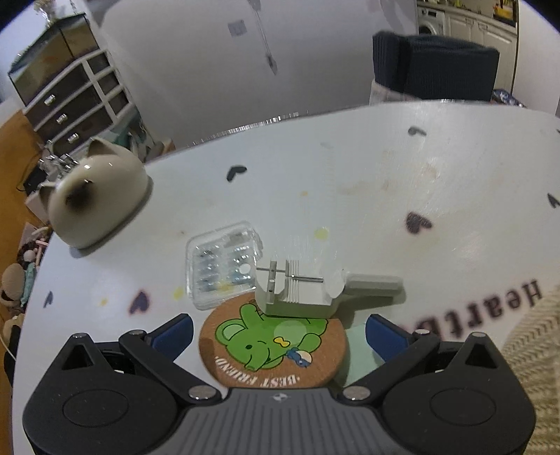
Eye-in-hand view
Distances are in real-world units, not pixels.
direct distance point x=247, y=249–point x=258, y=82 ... 33.6 inches
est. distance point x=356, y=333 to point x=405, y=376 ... 4.3 inches
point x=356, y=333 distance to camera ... 6.8 inches
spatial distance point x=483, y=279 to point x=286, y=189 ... 8.9 inches
